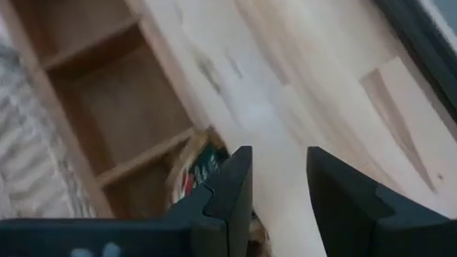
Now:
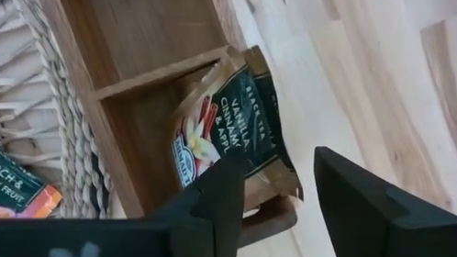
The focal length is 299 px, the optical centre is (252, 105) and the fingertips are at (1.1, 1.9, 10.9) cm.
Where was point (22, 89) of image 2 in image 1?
[39, 188]
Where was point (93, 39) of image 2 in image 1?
[92, 138]
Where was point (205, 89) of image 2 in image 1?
[183, 164]
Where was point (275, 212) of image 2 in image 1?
[255, 255]
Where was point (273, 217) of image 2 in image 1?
out of view
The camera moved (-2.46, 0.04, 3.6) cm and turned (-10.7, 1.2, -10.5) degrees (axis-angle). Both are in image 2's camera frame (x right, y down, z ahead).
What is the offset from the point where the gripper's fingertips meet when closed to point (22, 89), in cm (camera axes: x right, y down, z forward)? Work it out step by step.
In image 1: (39, 188)
Lens distortion: small
With the camera's turn undone = (39, 188) rotated by (10.7, -1.2, 10.5) degrees = (28, 91)
Parallax in x = 28 - 22 = 6 px, too small to triangulate
Estimated depth ≈ 17.1 cm
Right of the camera = (x - centre x) * depth / focal length = (22 - 252) * 17.1 / 299 = -13.2 cm
Down from the camera = (y - centre y) * depth / focal length = (89 - 105) * 17.1 / 299 = -0.9 cm
Offset = (right, down, depth) - fingertips = (-13.2, -0.9, 17.1) - (1.1, 1.9, 10.9) = (-14.3, -2.8, 6.2) cm
Would closing now pinch that exact spot? no
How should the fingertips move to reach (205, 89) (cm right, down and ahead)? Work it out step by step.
In image 1: (183, 164)
Lens distortion: small
With the camera's turn undone = (183, 164) rotated by (10.7, -1.2, 10.5) degrees = (173, 94)
Parallax in x = 173 - 205 = -32 px
Pixels from centre = 173 - 252 = -79 px
Depth = (focal length * move right - pixels from centre * move ahead) / parallax = (299 * (-2.46) - (-79) * 3.6) / (-32) = (-735.54 - (-284.4)) / (-32) = -451.14 / (-32) = 14.1 cm
Right of the camera = (x - centre x) * depth / focal length = (205 - 252) * 14.1 / 299 = -2.2 cm
Down from the camera = (y - centre y) * depth / focal length = (89 - 105) * 14.1 / 299 = -0.8 cm
Offset = (right, down, depth) - fingertips = (-2.2, -0.8, 14.1) - (1.1, 1.9, 10.9) = (-3.3, -2.7, 3.2) cm
Would closing now pinch that exact spot? no
